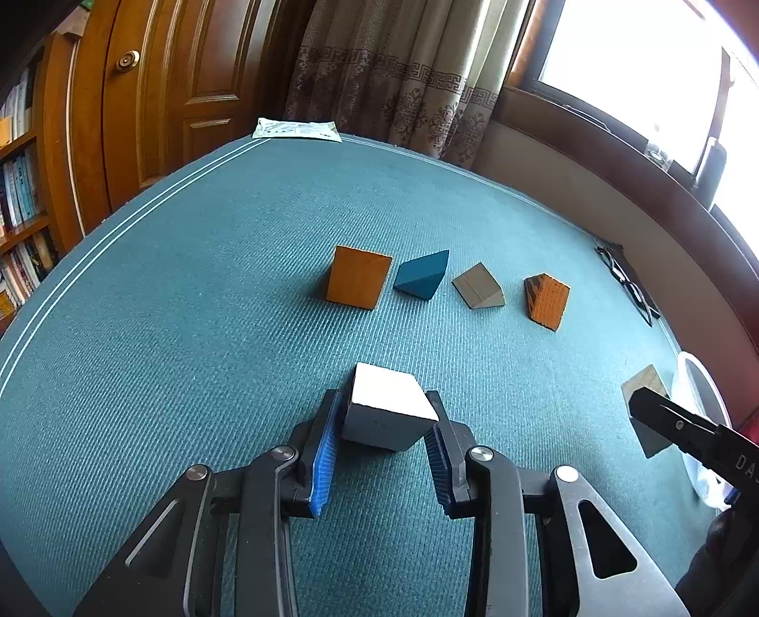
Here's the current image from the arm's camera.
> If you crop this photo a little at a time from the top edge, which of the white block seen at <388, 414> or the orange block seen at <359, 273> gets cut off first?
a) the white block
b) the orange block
b
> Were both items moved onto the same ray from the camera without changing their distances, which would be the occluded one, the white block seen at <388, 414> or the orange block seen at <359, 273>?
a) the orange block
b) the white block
a
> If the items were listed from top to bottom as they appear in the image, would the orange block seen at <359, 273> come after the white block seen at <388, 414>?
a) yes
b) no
b
